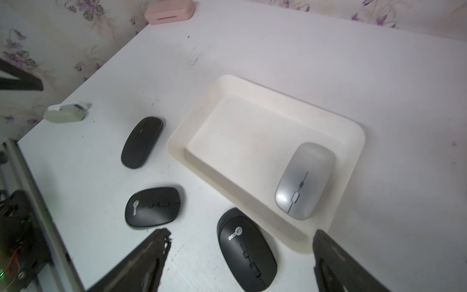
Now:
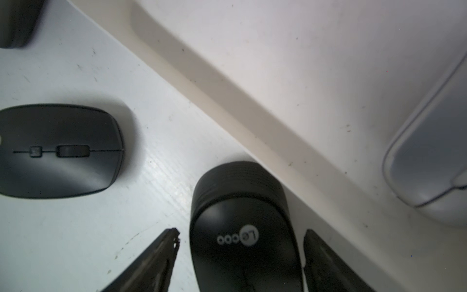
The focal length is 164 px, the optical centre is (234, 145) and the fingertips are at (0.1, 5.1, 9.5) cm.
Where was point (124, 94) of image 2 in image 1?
[181, 181]
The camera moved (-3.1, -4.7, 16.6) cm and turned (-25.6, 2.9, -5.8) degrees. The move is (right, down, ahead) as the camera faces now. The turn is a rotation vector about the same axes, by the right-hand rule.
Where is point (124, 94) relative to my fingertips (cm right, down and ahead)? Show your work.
In image 1: (181, 181)
Lens distortion: small
With the camera's turn undone = (181, 181) rotated by (25.6, -2.9, 5.8) degrees = (171, 100)
Parallax in x = 171 − 124 = 47 px
Pixels from centre = 171 − 234 = -63 px
Depth = (focal length × move right − pixels from centre × move ahead) ÷ parallax = (164 × (-3.1) − (-63) × 16.6) ÷ 47 = (-508.4 − (-1045.8)) ÷ 47 = 537.4 ÷ 47 = 11.4 cm
Right of the camera ≈ -7.6 cm
Down from the camera ≈ -3.3 cm
From the fingertips = (right, down, depth) − fingertips = (-7.6, -3.3, 11.4) − (0.1, 5.1, 9.5) = (-7.7, -8.4, 1.9) cm
Would the fingertips close on that exact spot? no
